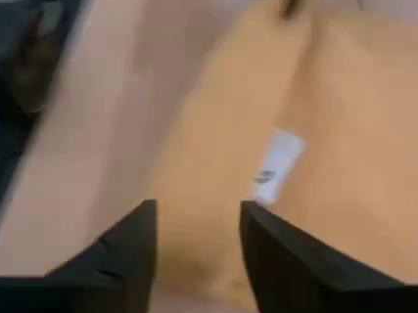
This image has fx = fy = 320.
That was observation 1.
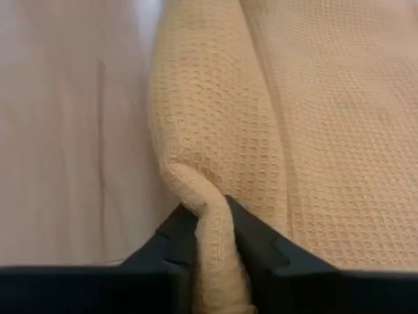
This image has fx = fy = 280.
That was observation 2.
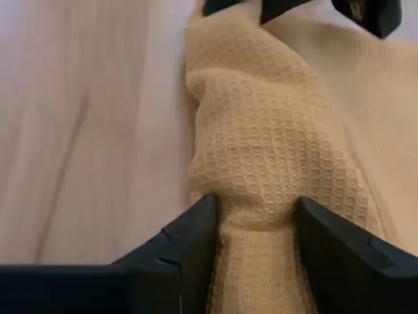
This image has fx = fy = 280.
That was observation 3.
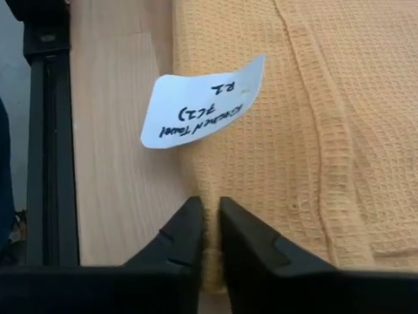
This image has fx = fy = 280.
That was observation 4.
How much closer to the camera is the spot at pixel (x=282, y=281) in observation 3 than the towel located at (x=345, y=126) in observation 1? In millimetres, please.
114 mm
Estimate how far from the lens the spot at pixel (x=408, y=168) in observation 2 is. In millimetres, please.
157 mm
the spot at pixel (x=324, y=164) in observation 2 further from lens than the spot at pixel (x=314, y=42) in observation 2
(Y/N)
N
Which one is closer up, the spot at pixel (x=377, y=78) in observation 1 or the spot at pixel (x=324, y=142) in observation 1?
the spot at pixel (x=324, y=142) in observation 1
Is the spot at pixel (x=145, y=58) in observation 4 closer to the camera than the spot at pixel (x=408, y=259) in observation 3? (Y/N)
N
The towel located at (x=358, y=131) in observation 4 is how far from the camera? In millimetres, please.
130 mm
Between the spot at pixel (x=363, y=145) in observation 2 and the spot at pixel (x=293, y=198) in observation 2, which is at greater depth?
the spot at pixel (x=363, y=145) in observation 2
